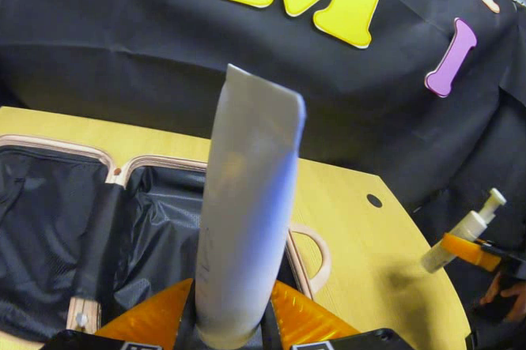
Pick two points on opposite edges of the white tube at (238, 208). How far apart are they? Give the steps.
True size ≈ 2.9 cm
Endpoints: (203, 204), (290, 216)
Size in the image = √((290 - 203)² + (216 - 204)²) = 88 px
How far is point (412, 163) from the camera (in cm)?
69.9
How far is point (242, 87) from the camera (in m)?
0.070
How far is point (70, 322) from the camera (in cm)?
13.1
